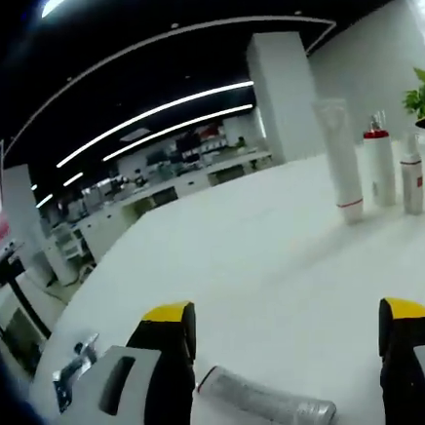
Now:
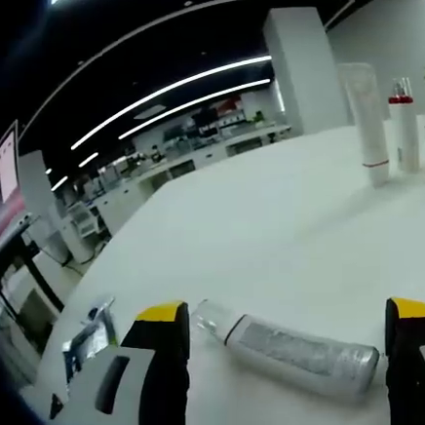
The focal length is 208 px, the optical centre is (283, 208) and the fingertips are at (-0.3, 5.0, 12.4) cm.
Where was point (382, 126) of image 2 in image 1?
[356, 164]
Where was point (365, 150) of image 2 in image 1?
[338, 189]
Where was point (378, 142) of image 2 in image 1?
[352, 181]
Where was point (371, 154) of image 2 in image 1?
[345, 193]
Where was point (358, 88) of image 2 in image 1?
[331, 126]
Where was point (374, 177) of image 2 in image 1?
[348, 215]
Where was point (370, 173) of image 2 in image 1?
[344, 212]
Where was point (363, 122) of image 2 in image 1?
[336, 161]
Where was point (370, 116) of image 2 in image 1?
[344, 155]
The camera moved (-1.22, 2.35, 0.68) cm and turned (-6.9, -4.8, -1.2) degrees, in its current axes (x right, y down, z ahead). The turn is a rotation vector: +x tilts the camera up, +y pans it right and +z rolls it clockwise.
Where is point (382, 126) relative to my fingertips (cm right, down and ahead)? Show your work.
Same point in image 1: (356, 164)
Lens distortion: too large to triangulate
Depth by eye ≈ 26.4 cm
Right of the camera ≈ 14.6 cm
Down from the camera ≈ -12.1 cm
Offset = (right, down, depth) - fingertips = (14.6, -12.1, 26.4) - (-0.3, 5.0, 12.4) = (14.9, -17.1, 14.0) cm
Between the fingers? no
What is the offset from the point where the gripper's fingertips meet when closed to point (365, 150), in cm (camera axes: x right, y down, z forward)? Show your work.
Same point in image 1: (338, 189)
Lens distortion: too large to triangulate
Depth by eye ≈ 27.8 cm
Right of the camera ≈ 11.8 cm
Down from the camera ≈ -8.4 cm
Offset = (right, down, depth) - fingertips = (11.8, -8.4, 27.8) - (-0.3, 5.0, 12.4) = (12.1, -13.4, 15.4) cm
Between the fingers? no
